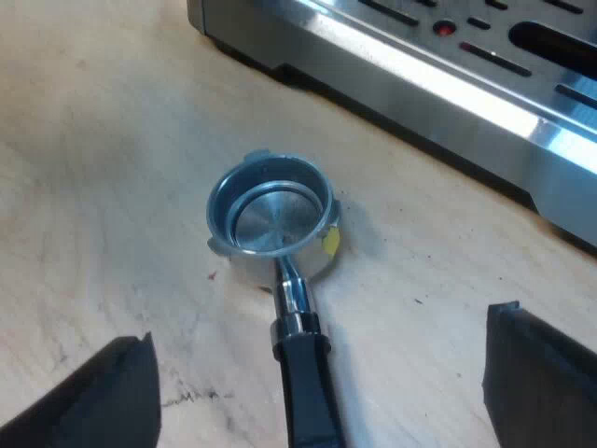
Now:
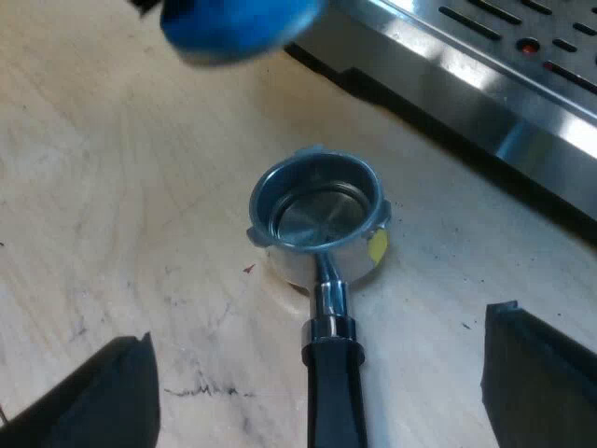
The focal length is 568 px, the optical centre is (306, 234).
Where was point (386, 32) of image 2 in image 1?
[310, 28]
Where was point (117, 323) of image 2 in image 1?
[94, 346]
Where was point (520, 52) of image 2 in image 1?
[438, 35]
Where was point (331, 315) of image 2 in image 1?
[296, 312]
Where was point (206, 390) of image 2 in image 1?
[188, 397]
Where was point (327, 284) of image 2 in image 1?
[288, 282]
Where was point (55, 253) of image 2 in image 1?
[23, 286]
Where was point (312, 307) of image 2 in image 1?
[276, 305]
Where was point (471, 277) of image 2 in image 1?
[419, 255]
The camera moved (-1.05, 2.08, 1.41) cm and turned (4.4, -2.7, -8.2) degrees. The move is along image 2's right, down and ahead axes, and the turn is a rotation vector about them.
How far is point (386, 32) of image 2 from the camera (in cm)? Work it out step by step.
Same point in image 1: (310, 28)
Lens distortion: small
With the camera's turn undone = (310, 28) rotated by (-4.4, 2.7, 8.2) degrees = (362, 80)
Parallax in y = 80 - 32 = 48 px
Pixels from centre = 80 - 234 = -154 px
Depth = (focal length * move down - pixels from centre * move ahead) / parallax = (568 * 2.08 - (-154) * 1.41) / 48 = (1181.44 - (-217.14)) / 48 = 1398.58 / 48 = 29.1 cm
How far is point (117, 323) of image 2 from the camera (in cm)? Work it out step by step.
Same point in image 1: (94, 346)
Lens distortion: small
With the camera's turn undone = (94, 346) rotated by (-4.4, 2.7, 8.2) degrees = (104, 360)
Parallax in y = 360 - 323 = 37 px
Pixels from centre = 360 - 234 = 126 px
Depth = (focal length * move down - pixels from centre * move ahead) / parallax = (568 * 2.08 - 126 * 1.41) / 37 = (1181.44 - 177.66) / 37 = 1003.78 / 37 = 27.1 cm
